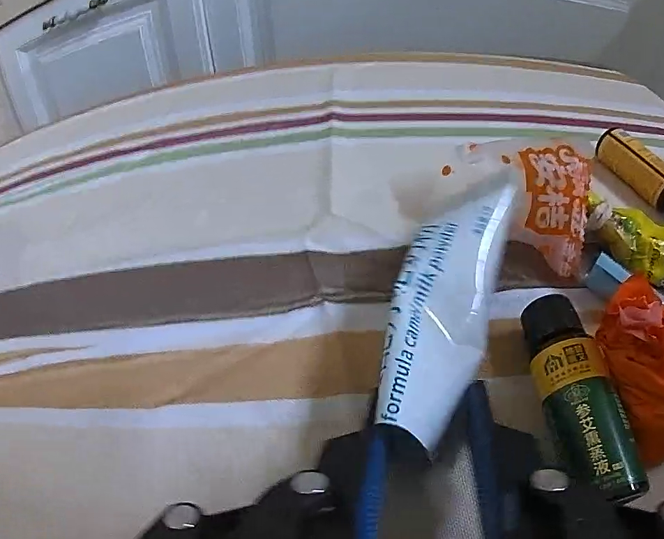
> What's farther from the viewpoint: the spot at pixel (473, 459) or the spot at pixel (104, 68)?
spot at pixel (104, 68)
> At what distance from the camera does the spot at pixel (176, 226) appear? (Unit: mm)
198
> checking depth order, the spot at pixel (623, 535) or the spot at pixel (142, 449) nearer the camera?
spot at pixel (623, 535)
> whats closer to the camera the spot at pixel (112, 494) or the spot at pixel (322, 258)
spot at pixel (112, 494)
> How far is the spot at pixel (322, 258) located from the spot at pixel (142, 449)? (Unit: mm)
100
